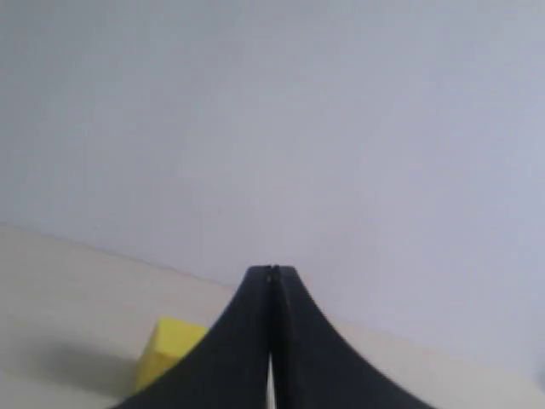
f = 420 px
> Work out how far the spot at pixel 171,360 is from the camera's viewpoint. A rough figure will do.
About 0.41 metres.
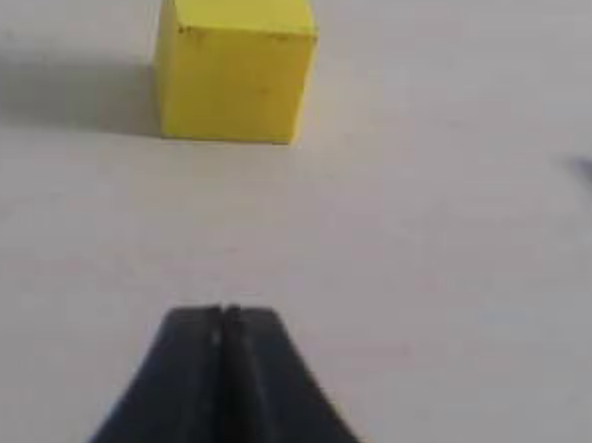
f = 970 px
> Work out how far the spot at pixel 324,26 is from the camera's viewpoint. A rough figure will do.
About 0.53 metres.
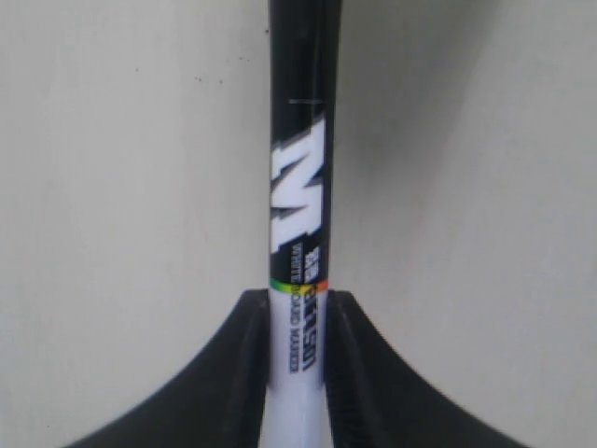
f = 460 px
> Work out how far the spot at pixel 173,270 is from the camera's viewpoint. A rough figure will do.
About 0.18 metres.
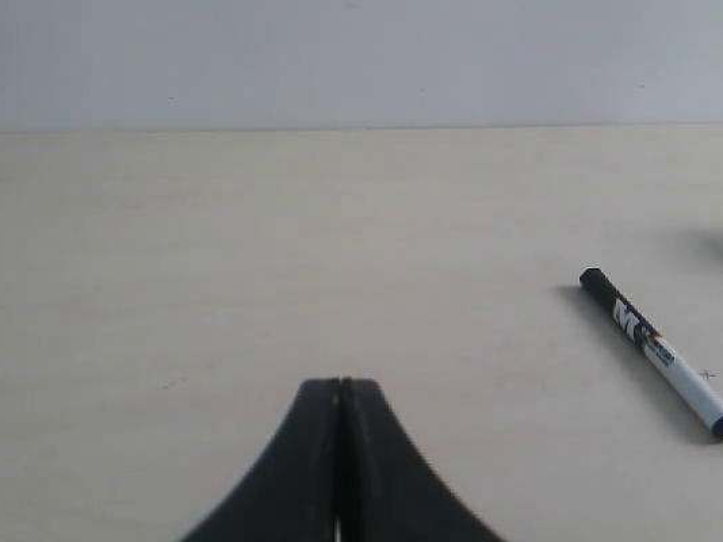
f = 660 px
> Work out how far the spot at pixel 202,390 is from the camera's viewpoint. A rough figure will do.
About 0.37 metres.
